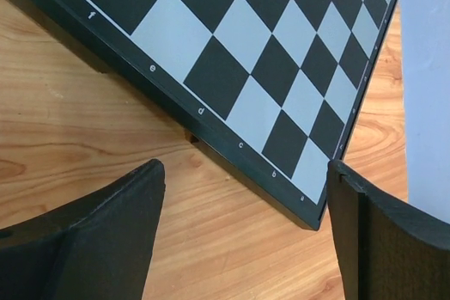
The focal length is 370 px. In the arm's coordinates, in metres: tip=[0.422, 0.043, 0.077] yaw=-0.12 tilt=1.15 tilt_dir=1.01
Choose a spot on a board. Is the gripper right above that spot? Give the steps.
Board: pixel (231, 8)
Going straight down, the gripper lands at: (172, 165)
Offset right in the picture ≈ 0.020 m
Offset up in the picture ≈ 0.084 m
Picture right, in the arm's axes = (cos(yaw), sin(yaw)) = (cos(-0.12), sin(-0.12)) = (0.993, -0.120)
Picture up, in the arm's axes = (-sin(yaw), cos(yaw)) = (0.120, 0.993)
Move = offset right * picture right + offset up * picture up = 0.020 * (0.993, -0.120) + 0.084 * (0.120, 0.993) = (0.030, 0.081) m
New position = tip + move = (0.422, 0.043) + (0.030, 0.081) = (0.452, 0.124) m
Distance to move = sqrt(0.030^2 + 0.081^2) = 0.086 m
Lined up (within 0.02 m)? 0.086 >= 0.02, so no
